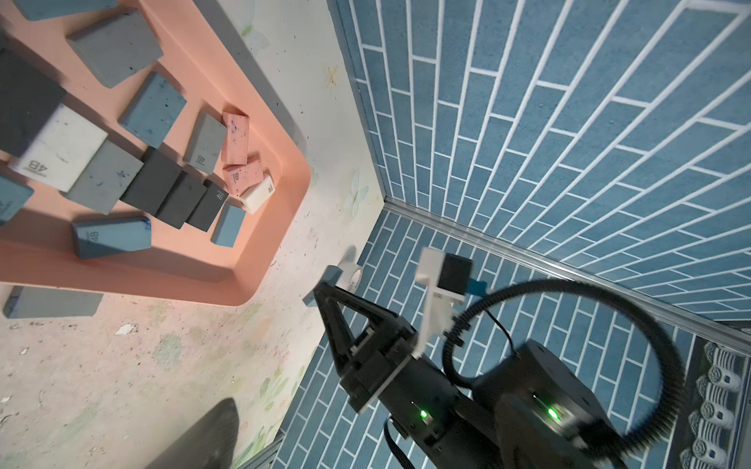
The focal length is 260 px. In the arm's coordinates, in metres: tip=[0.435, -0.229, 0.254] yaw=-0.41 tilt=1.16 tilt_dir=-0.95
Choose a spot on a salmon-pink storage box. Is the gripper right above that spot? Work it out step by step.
Salmon-pink storage box: pixel (189, 269)
Going straight down, the gripper lands at: (14, 189)
Offset right in the picture ≈ 0.034 m
Offset up in the picture ≈ -0.133 m
Picture right, in the arm's axes = (cos(yaw), sin(yaw)) = (cos(-0.41), sin(-0.41)) = (0.917, -0.399)
Picture up, in the arm's axes = (-sin(yaw), cos(yaw)) = (0.399, 0.917)
Move = offset right * picture right + offset up * picture up = 0.034 * (0.917, -0.399) + (-0.133) * (0.399, 0.917) = (-0.022, -0.136) m
Goal = tip + move = (0.435, -0.229) + (-0.022, -0.136) = (0.413, -0.365) m
Distance to move = sqrt((-0.022)^2 + (-0.136)^2) = 0.138 m
Lined up (within 0.02 m)? 0.138 >= 0.02, so no
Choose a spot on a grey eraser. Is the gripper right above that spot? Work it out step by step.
Grey eraser: pixel (115, 46)
Going straight down, the gripper lands at: (14, 189)
Offset right in the picture ≈ 0.091 m
Offset up in the picture ≈ 0.043 m
Picture right, in the arm's axes = (cos(yaw), sin(yaw)) = (cos(-0.41), sin(-0.41)) = (0.917, -0.399)
Picture up, in the arm's axes = (-sin(yaw), cos(yaw)) = (0.399, 0.917)
Move = offset right * picture right + offset up * picture up = 0.091 * (0.917, -0.399) + 0.043 * (0.399, 0.917) = (0.101, 0.003) m
Goal = tip + move = (0.435, -0.229) + (0.101, 0.003) = (0.536, -0.226) m
Distance to move = sqrt(0.101^2 + 0.003^2) = 0.101 m
Lined up (within 0.02 m)? 0.101 >= 0.02, so no
